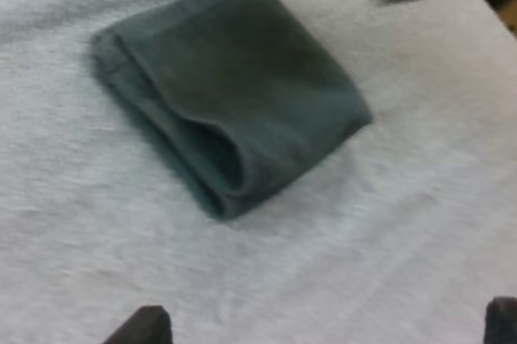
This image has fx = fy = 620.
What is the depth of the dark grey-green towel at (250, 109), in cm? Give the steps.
Physical size ~ 14.6 cm
Opposite edges: (168, 5), (302, 175)
Size in the image = sqrt((302 - 168)**2 + (175 - 5)**2) = 216 px
Distance from the camera = focal length * physical size / size in the image = 620 * 14.6 / 216 = 41.9 cm
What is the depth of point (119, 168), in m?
0.351
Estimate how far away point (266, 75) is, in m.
0.427
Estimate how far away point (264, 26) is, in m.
0.450
